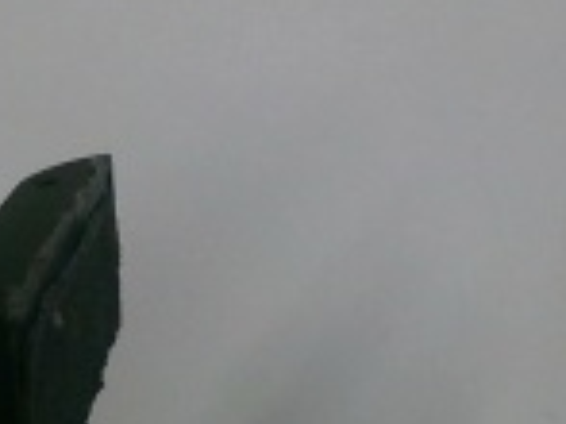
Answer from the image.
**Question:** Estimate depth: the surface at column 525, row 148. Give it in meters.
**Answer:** 0.249

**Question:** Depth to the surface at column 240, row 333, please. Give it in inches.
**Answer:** 8.2

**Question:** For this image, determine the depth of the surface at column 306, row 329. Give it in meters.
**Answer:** 0.210

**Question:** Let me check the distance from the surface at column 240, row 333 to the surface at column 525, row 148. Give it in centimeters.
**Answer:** 10.4

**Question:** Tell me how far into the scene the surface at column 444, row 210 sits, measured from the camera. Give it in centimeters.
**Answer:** 23.4

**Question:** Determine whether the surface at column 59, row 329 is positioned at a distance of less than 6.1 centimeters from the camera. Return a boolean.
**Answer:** false

